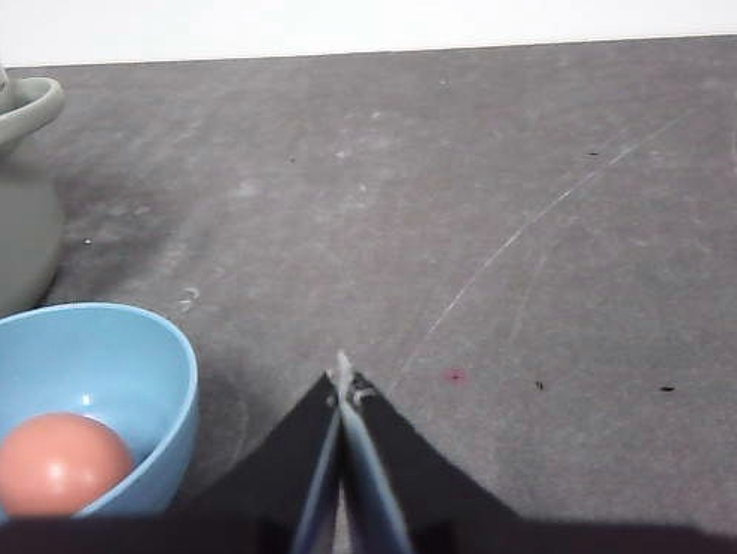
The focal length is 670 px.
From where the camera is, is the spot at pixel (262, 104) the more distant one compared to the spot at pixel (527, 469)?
Yes

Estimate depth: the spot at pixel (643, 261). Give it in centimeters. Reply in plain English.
The distance between the lens and the spot at pixel (643, 261) is 37.7 centimeters.

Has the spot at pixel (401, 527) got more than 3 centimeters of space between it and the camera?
Yes

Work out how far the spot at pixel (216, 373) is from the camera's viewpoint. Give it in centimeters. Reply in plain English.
The distance between the lens and the spot at pixel (216, 373) is 32.5 centimeters.

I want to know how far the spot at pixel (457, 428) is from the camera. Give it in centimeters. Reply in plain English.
Seen from the camera, the spot at pixel (457, 428) lies at a depth of 28.6 centimeters.

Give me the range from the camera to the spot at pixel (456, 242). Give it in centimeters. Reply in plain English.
From the viewpoint of this photo, the spot at pixel (456, 242) is 40.8 centimeters away.

